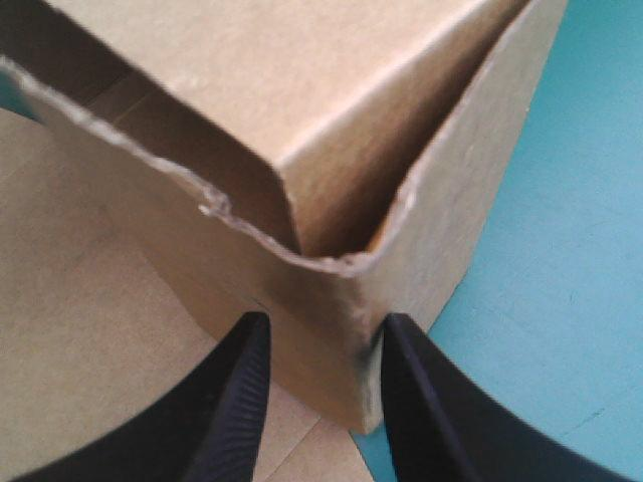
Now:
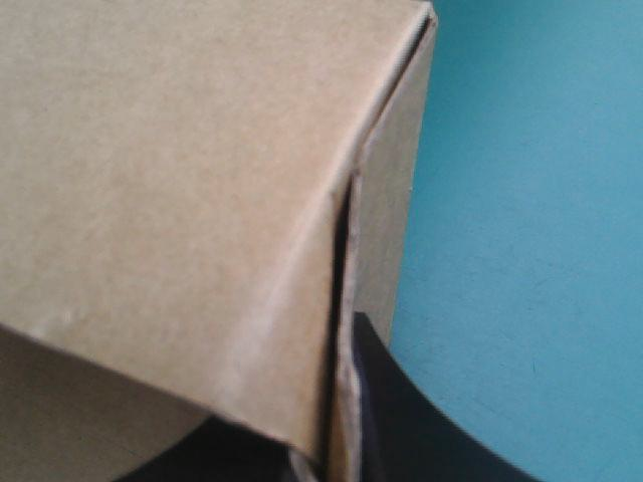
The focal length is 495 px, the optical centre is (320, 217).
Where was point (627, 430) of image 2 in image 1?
[637, 363]
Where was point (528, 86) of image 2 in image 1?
[611, 33]
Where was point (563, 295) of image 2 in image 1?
[600, 234]
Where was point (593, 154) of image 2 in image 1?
out of view
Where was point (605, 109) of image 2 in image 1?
out of view
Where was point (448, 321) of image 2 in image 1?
[481, 241]
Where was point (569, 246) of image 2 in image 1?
[618, 190]
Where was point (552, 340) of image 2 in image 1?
[580, 273]
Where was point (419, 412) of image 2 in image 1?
on the gripper
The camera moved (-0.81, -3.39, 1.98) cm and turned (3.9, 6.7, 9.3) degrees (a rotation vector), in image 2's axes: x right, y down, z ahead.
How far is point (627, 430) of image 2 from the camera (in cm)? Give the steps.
Same point in image 1: (637, 363)
Lens distortion: small
Corrected for the turn = (637, 363) rotated by (-3.9, -6.7, -9.3) degrees = (586, 343)
Parallax in y = 343 - 430 = -87 px
Pixels from centre = 343 - 217 = 126 px
Depth = (focal length × move down - pixels from centre × move ahead) / parallax = (495 × (-3.39) - 126 × 1.98) / (-87) = (-1678.05 - 249.48) / (-87) = -1927.53 / (-87) = 22.2 cm
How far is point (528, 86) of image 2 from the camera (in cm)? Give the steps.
Same point in image 1: (611, 33)
Lens distortion: small
Corrected for the turn = (611, 33) rotated by (-3.9, -6.7, -9.3) degrees = (505, 43)
Parallax in y = 43 - 86 = -43 px
Pixels from centre = 43 - 217 = -174 px
Depth = (focal length × move down - pixels from centre × move ahead) / parallax = (495 × (-3.39) - (-174) × 1.98) / (-43) = (-1678.05 - (-344.52)) / (-43) = -1333.53 / (-43) = 31.0 cm
